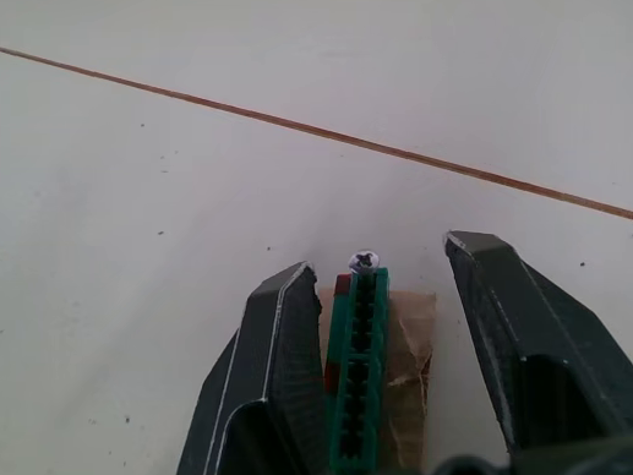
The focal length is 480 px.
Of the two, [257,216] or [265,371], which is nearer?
[265,371]

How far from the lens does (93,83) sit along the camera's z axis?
189 millimetres

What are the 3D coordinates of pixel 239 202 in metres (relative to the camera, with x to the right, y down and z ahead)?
(-0.023, -0.010, 0.143)

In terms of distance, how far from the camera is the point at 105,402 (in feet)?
0.38

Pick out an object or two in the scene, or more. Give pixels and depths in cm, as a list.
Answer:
- green screw strip (356, 358): 9.4 cm

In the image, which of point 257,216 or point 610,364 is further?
point 257,216

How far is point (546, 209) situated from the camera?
0.403 feet

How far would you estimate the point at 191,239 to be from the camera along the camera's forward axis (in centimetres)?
13.8

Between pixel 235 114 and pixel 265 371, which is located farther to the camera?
pixel 235 114

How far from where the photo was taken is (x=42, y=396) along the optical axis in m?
0.12

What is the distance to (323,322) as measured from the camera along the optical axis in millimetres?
107

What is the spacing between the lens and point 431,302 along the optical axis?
0.364 ft

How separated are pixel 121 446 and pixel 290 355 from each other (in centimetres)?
6.0

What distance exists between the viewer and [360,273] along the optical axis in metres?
0.10

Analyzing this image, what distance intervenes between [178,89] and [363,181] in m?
0.08

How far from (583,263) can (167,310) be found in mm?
105

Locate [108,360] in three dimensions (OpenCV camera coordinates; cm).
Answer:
(-5.2, 3.1, 12.1)

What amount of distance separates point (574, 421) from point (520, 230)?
0.225 feet
